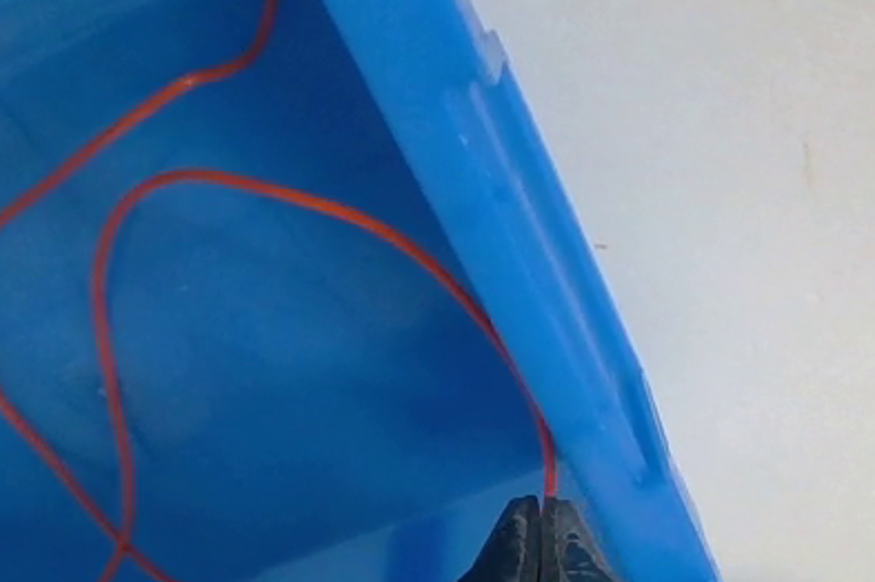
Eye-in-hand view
### How far past the fingertips, in the pointing direction, is the blue bin at <334, 445>? Tell me briefly.
Looks like 4.3 cm.

### For alignment with the blue bin at <334, 445>, would you move the gripper left or right? Tell me briefly.
Left.

